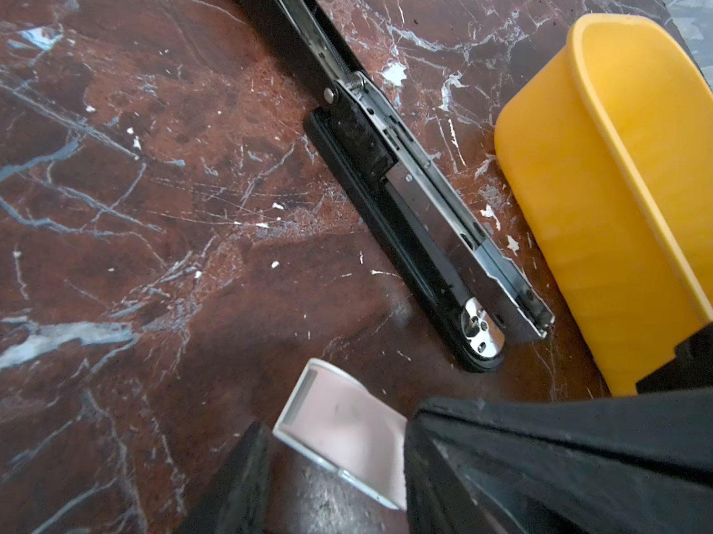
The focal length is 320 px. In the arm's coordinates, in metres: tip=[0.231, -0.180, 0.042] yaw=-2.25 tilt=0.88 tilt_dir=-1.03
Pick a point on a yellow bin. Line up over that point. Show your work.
Yellow bin: pixel (662, 229)
Spot straight below the gripper: (319, 436)
Gap right in the picture ≈ 0.144 m
Gap up in the picture ≈ 0.074 m
Picture right, in the arm's axes = (cos(yaw), sin(yaw)) = (cos(-2.25), sin(-2.25)) = (-0.628, -0.778)
Picture up, in the arm's axes = (-sin(yaw), cos(yaw)) = (0.778, -0.628)
Move = gap right × picture right + gap up × picture up = 0.144 × (-0.628, -0.778) + 0.074 × (0.778, -0.628) = (-0.033, -0.159) m
New position = tip + move = (0.231, -0.180) + (-0.033, -0.159) = (0.198, -0.339) m
Length of the move = √((-0.033)² + (-0.159)²) = 0.162 m
Lined up already (within 0.02 m)? 0.162 ≥ 0.02, so no
